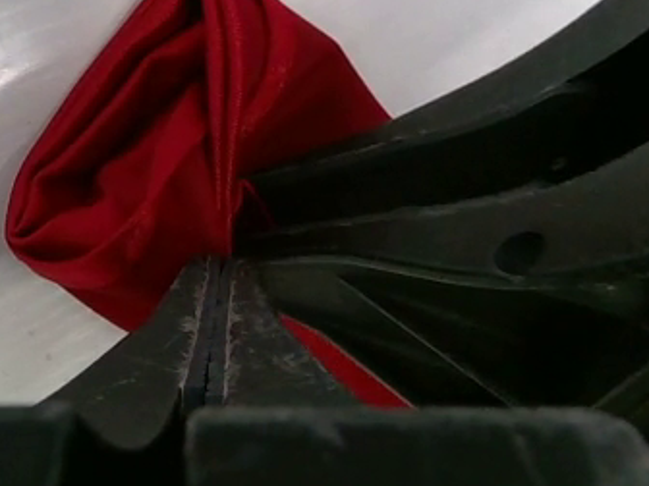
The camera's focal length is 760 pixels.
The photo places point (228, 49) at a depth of 153 millimetres.
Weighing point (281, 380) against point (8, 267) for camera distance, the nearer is point (281, 380).
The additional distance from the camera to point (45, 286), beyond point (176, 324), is 64 millimetres.
